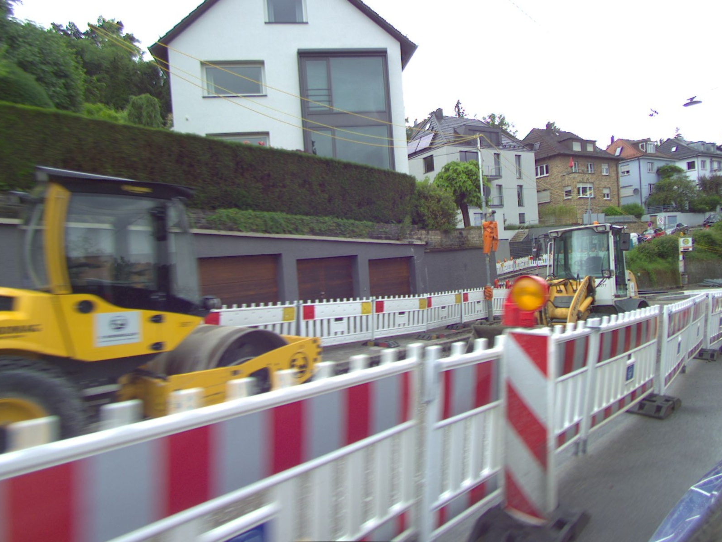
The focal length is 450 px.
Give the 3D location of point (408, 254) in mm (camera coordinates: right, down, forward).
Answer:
(1545, -502, 14653)

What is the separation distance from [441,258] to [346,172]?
4.92 m

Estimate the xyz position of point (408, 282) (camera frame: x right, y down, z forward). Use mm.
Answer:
(1535, 355, 14601)

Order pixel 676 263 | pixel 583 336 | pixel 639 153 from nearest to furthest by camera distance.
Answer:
1. pixel 583 336
2. pixel 676 263
3. pixel 639 153

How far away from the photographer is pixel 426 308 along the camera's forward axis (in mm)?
12246

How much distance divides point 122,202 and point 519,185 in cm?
4823

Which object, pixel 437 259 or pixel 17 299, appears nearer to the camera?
pixel 17 299

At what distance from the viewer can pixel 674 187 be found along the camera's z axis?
59.5m

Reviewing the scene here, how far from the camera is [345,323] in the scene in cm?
1007

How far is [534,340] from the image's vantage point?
8256 mm

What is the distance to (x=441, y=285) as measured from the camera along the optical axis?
15.6m

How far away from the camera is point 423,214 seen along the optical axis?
15918 millimetres

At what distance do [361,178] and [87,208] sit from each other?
9042mm

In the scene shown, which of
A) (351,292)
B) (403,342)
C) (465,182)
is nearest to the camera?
(403,342)

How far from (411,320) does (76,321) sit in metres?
8.72

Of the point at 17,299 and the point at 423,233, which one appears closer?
the point at 17,299

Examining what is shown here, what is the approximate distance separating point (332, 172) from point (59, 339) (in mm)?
9338

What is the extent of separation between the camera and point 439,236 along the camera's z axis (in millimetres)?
15949

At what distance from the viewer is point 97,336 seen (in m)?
4.11

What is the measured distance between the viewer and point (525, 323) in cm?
798

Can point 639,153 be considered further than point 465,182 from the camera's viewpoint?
Yes

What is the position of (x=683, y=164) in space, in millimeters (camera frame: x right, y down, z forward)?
(44540, -14159, 63367)

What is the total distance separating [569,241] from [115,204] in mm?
9871
